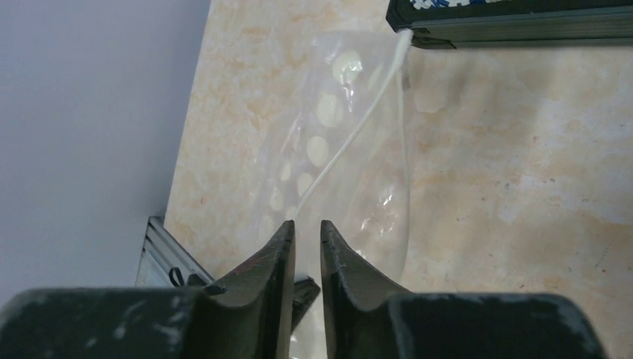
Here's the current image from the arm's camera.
Calculate the distance from the spot at pixel (467, 131) to the spot at pixel (219, 337). In cm, please. 27 cm.
Answer this for the image: the spot at pixel (225, 191) closer to the camera than the spot at pixel (219, 337)? Answer yes or no. No.
Check: the spot at pixel (467, 131) nearer than 10 cm to camera? Answer yes or no. No.
